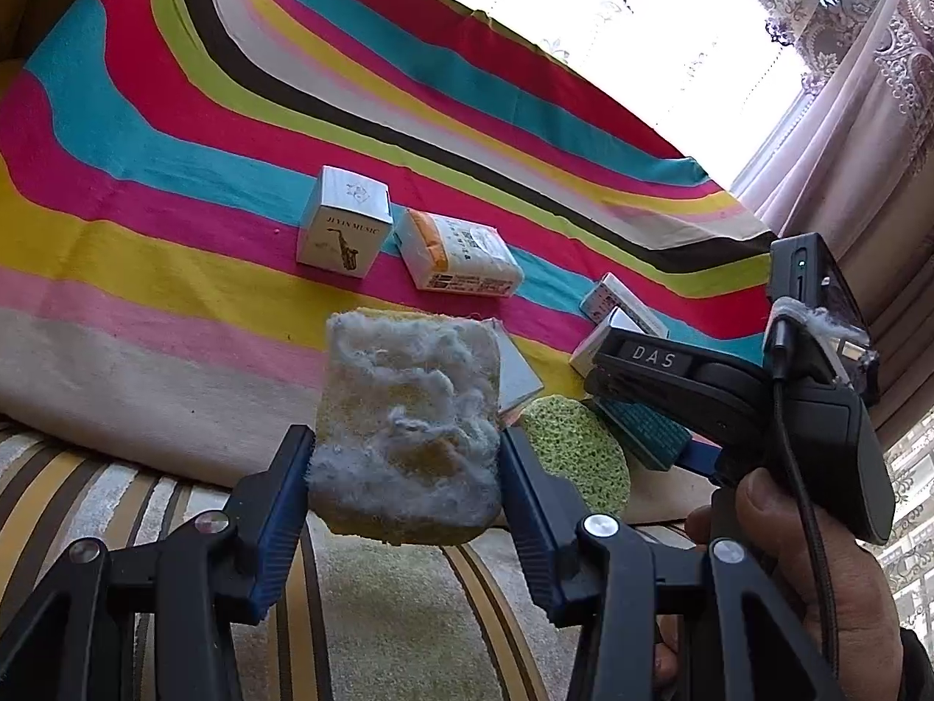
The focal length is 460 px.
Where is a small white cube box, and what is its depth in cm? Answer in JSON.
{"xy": [344, 231], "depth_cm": 22.7}
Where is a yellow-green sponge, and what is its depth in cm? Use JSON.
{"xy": [569, 438], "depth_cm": 21.9}
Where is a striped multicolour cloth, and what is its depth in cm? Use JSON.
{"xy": [115, 291], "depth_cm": 17.4}
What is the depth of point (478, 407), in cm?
11.7
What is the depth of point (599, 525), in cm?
7.3
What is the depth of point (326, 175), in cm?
23.3
